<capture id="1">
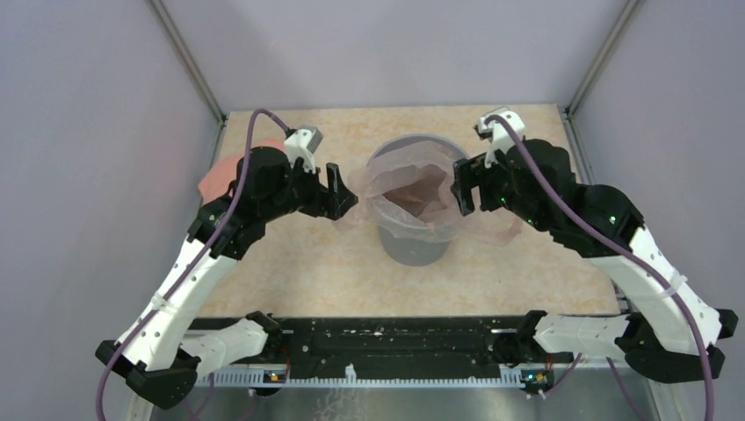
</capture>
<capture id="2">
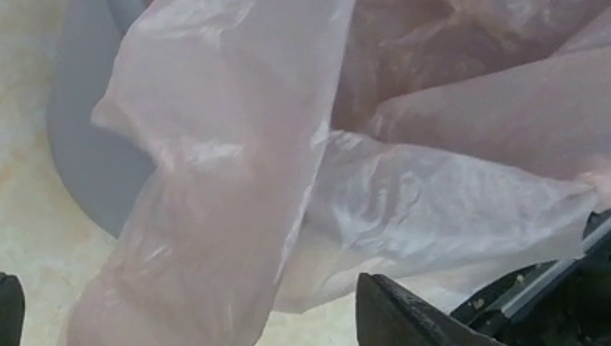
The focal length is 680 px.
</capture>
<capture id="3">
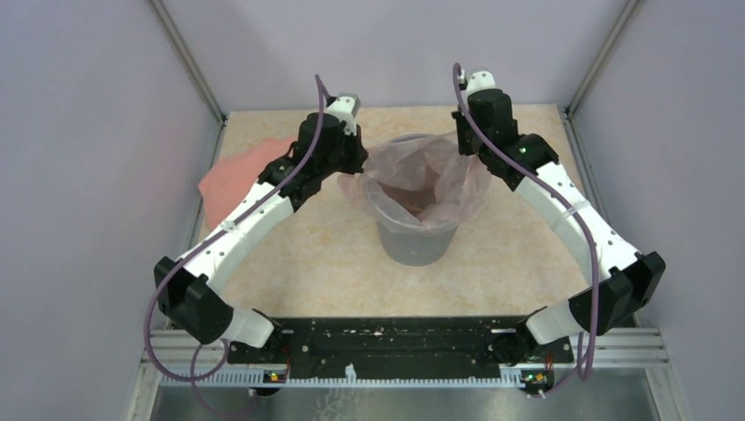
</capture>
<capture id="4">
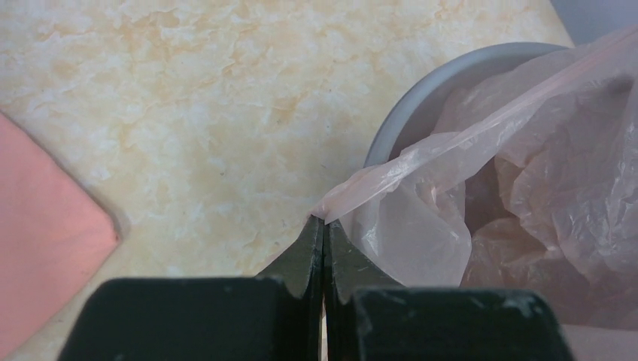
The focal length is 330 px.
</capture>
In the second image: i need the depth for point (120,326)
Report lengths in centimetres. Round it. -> The depth is 15 cm.
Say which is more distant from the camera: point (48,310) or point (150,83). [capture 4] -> Point (150,83), it's more distant.
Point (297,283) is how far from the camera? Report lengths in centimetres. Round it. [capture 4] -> That's 7 cm.
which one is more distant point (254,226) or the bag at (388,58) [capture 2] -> The bag at (388,58) is further.
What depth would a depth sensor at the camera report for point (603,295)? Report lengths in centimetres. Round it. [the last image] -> The depth is 21 cm.
